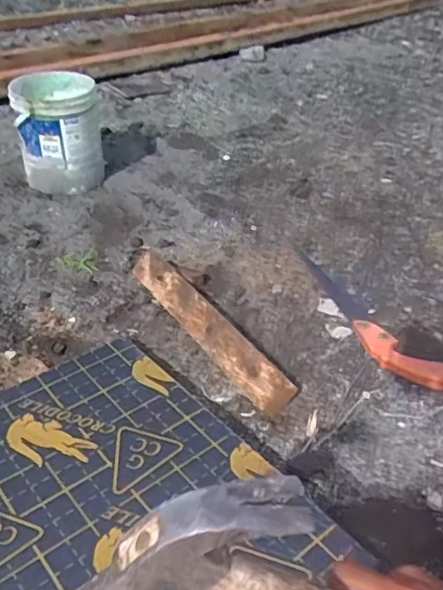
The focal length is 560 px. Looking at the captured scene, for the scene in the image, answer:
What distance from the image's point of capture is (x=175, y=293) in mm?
874

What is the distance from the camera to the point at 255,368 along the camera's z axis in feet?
2.435

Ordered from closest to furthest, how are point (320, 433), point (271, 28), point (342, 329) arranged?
1. point (320, 433)
2. point (342, 329)
3. point (271, 28)

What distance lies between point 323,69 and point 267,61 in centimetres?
21.5

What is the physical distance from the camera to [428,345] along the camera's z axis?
85.5cm

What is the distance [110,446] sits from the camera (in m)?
0.645

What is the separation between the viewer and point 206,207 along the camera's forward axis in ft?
4.019

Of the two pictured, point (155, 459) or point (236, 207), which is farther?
point (236, 207)

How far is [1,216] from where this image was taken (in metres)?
1.161

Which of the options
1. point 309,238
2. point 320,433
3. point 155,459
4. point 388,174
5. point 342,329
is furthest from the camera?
point 388,174

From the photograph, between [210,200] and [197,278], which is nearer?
[197,278]

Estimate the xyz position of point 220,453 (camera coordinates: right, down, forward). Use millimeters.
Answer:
(-1, 179, 635)

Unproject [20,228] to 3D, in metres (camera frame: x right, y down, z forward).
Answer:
(-0.397, -0.131, 1.120)

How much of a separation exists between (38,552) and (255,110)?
1.466 metres

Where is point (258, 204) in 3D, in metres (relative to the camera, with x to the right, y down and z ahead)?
(0.082, -0.198, 1.235)

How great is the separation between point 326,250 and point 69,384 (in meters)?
0.568

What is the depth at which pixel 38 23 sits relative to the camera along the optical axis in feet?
7.715

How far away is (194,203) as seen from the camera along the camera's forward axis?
48.97 inches

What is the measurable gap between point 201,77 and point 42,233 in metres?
1.091

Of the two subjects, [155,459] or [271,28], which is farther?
[271,28]

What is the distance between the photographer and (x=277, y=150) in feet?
4.861

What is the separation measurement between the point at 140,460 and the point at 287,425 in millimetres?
201

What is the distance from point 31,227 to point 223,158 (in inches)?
20.47
